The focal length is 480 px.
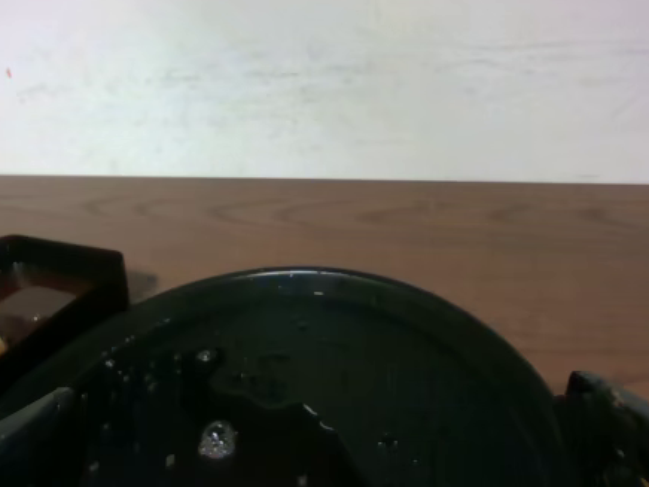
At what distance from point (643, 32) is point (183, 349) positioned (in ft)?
1.723

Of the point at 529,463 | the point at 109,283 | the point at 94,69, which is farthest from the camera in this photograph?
the point at 94,69

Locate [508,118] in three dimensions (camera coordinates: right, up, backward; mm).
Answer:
(206, 141, -549)

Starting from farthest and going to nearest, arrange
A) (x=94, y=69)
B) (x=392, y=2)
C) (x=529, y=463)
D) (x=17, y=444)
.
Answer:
(x=94, y=69) > (x=392, y=2) > (x=529, y=463) > (x=17, y=444)

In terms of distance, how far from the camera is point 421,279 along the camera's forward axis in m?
0.425

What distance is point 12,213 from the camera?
2.092 ft

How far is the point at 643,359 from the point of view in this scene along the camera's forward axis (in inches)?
12.79

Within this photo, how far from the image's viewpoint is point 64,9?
1.998 ft

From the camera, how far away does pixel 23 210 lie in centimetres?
64.4

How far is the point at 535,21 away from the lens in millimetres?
497

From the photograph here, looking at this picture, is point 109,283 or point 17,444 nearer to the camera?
point 17,444

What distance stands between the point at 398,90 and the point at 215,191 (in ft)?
0.871

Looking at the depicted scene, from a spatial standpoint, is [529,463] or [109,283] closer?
[529,463]

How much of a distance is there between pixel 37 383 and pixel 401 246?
0.326 meters

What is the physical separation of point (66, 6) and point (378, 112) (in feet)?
1.393

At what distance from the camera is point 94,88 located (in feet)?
2.153

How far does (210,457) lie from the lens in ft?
0.906

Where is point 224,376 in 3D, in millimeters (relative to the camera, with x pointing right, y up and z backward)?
(-70, -92, -334)

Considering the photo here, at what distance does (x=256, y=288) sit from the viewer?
1.341 feet

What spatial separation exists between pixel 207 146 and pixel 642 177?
1.743 feet

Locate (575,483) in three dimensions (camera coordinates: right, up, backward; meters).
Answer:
(0.125, -0.120, -0.243)

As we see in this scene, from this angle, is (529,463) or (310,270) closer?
(529,463)

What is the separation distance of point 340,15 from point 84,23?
339mm
